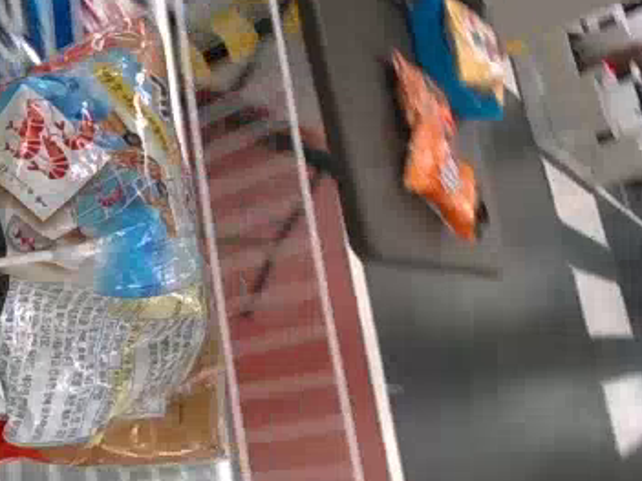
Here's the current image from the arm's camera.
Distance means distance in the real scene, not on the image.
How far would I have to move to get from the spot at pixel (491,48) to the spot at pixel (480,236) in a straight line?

About 0.427 m.

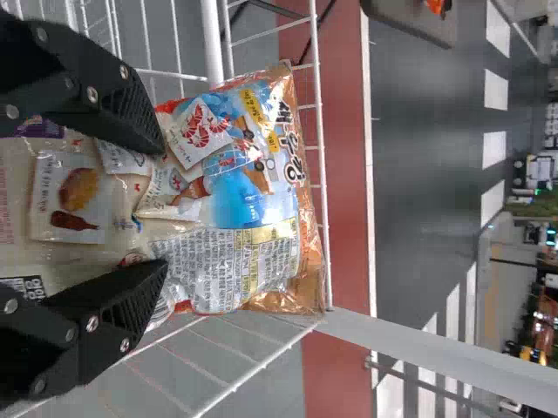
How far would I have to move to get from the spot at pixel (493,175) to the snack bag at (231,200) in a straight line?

About 6.301 m.

